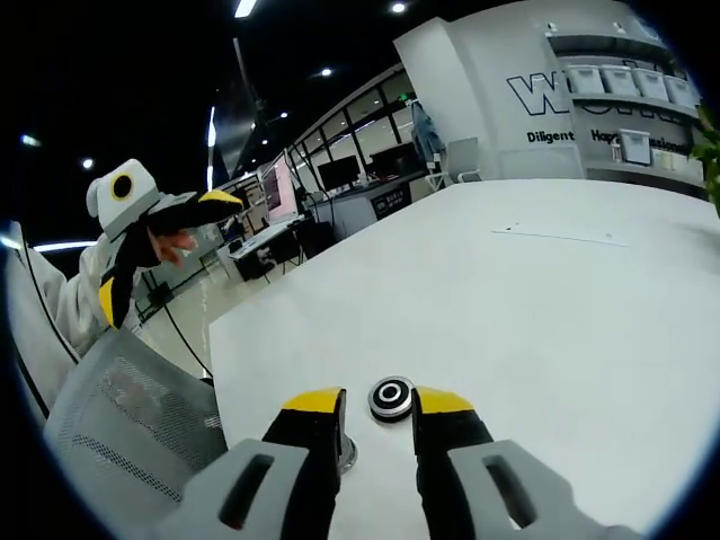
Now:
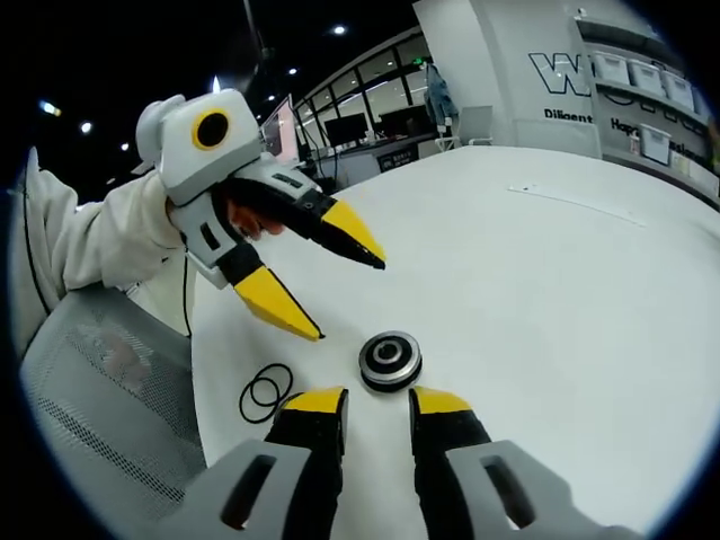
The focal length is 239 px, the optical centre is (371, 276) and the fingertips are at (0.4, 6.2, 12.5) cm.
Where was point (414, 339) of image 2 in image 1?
[410, 382]
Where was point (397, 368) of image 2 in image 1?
[398, 404]
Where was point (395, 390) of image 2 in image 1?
[398, 421]
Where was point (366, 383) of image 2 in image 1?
[374, 416]
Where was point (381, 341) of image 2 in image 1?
[384, 384]
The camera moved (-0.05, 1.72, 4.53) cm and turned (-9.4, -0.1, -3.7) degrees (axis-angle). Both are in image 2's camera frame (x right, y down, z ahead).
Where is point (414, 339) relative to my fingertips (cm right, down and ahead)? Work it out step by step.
Same point in image 1: (410, 382)
Lens distortion: too large to triangulate
Depth ≈ 15.4 cm
Right of the camera = (x − centre x) × depth / focal length = (414 − 371) × 15.4 / 239 = 2.8 cm
Down from the camera = (y − centre y) × depth / focal length = (339 − 276) × 15.4 / 239 = 4.1 cm
From the fingertips = (right, down, depth) − fingertips = (2.8, 4.1, 15.4) − (0.4, 6.2, 12.5) = (2.4, -2.1, 2.9) cm
Is that point where the fingertips would close? no
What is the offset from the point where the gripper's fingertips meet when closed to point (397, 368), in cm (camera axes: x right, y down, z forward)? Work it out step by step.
Same point in image 1: (398, 404)
Lens distortion: too large to triangulate
Depth ≈ 14.0 cm
Right of the camera ≈ 1.6 cm
Down from the camera ≈ 5.7 cm
From the fingertips = (right, down, depth) − fingertips = (1.6, 5.7, 14.0) − (0.4, 6.2, 12.5) = (1.2, -0.5, 1.5) cm
Is that point where the fingertips would close? maybe
